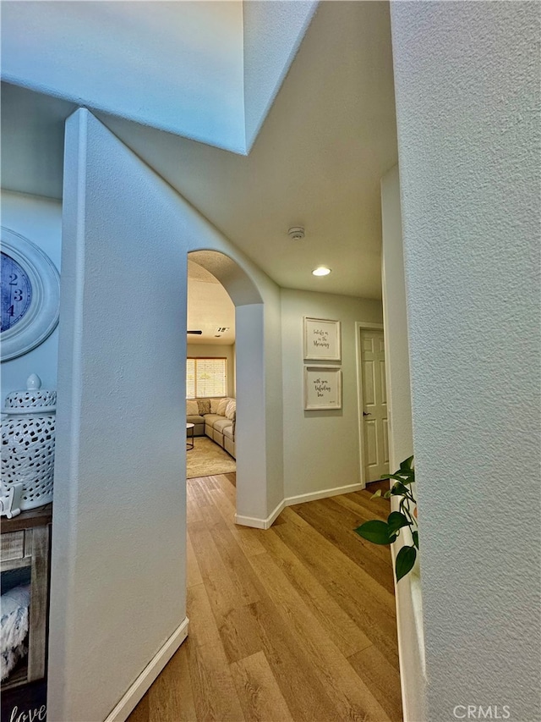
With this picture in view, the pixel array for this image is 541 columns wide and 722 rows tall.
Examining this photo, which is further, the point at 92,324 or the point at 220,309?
the point at 220,309

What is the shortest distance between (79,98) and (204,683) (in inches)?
90.9

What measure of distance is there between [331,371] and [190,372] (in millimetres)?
5030

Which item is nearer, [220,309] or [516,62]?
[516,62]

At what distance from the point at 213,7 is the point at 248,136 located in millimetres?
634

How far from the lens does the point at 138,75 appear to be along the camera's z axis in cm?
111

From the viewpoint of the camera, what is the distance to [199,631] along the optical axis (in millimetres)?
1449

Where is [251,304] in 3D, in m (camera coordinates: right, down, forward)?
(-0.17, -0.51, 2.59)

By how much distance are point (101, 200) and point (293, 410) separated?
2.42m

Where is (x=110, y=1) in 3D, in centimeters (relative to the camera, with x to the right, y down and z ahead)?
(-61, -136, 108)

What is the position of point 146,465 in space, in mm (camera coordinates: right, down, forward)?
(-519, 440, 1195)

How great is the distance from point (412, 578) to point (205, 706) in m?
0.98

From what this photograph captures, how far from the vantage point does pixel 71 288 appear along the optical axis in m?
0.96

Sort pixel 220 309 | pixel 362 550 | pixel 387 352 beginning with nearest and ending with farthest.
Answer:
pixel 387 352 < pixel 362 550 < pixel 220 309

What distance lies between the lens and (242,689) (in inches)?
46.3

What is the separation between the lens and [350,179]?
54.3 inches

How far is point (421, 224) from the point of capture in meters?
0.47

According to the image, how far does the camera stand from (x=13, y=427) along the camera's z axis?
1014mm

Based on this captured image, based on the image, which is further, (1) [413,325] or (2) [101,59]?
(2) [101,59]

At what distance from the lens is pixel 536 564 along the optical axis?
317 millimetres

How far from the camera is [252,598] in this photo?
166 cm

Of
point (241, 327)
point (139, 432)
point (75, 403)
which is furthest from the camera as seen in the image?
point (241, 327)

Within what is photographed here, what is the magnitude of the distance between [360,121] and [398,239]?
1.49 ft
